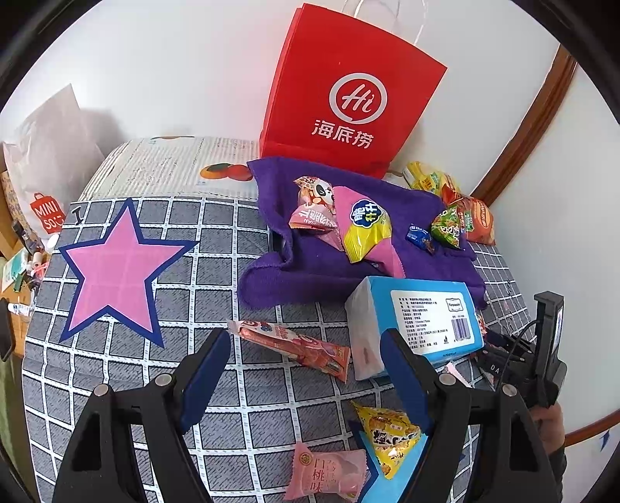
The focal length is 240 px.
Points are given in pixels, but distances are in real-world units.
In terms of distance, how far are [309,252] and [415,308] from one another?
0.136 meters

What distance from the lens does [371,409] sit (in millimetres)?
184

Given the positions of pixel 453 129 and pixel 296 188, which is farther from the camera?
pixel 453 129

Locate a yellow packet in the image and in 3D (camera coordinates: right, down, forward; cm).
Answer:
[387,437], at (6.8, 14.0, 15.3)

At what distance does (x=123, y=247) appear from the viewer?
0.690ft

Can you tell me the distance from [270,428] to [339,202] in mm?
253

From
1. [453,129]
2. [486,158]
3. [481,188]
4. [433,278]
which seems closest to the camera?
[433,278]

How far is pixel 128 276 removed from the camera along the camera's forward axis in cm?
19.7

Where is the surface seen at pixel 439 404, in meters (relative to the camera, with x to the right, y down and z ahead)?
(0.045, 0.046, 0.061)

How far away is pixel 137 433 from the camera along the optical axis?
0.404ft

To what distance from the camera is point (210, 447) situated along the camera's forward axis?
0.142 m

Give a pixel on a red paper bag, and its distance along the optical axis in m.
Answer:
[348, 92], 0.255 m

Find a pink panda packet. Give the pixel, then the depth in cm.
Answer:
(313,208), 26.2 cm

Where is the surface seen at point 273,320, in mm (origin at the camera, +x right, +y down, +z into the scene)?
(-31, 50, 224)

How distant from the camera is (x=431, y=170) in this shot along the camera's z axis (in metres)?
0.447

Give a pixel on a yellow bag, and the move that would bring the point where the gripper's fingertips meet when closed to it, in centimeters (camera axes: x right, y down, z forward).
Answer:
(364, 232), offset (6.5, -7.5, 12.6)

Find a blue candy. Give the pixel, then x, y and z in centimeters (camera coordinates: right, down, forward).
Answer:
[419, 236], at (18.0, -5.0, 34.3)

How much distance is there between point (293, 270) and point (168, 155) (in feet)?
1.004

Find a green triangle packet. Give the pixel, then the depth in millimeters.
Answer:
(448, 228), 339 millimeters

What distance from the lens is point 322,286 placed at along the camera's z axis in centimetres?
22.6

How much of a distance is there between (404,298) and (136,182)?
37.7 cm

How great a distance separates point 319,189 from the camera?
0.924 ft

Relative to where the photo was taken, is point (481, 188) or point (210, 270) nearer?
point (210, 270)
